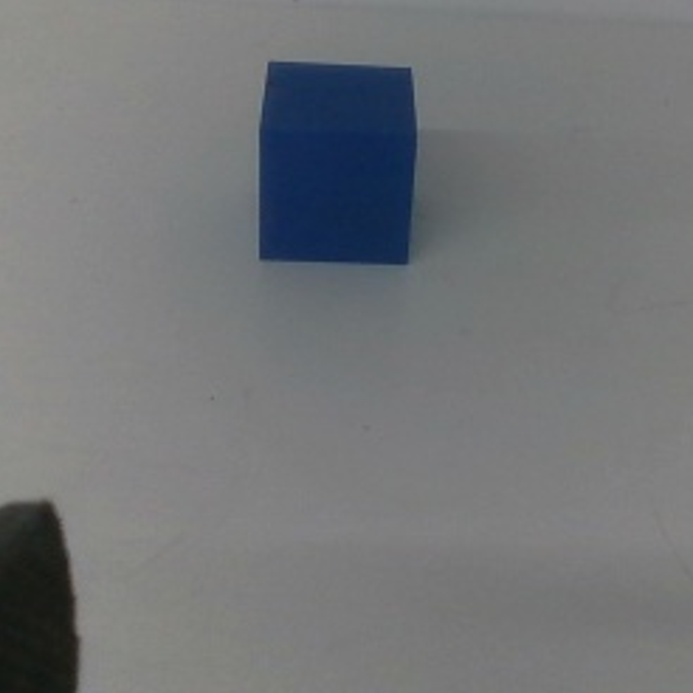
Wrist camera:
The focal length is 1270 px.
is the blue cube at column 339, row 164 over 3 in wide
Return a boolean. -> False
